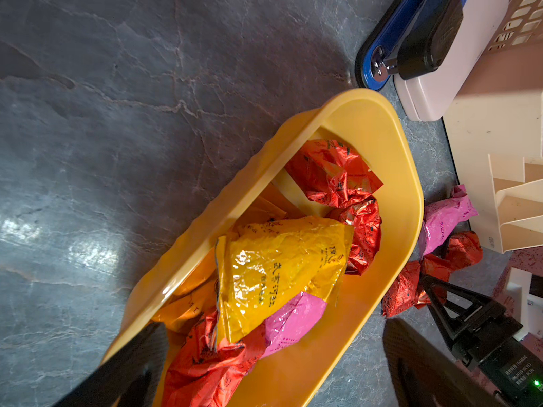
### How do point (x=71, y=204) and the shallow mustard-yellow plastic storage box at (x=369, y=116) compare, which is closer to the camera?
Point (x=71, y=204)

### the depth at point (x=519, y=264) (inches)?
~24.3 inches

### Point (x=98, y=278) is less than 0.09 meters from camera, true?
Nope

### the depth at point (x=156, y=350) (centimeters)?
~9.0 centimeters

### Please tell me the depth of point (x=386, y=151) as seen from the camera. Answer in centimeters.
~18.1 centimeters

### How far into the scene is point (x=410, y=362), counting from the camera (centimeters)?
~7.9 centimeters

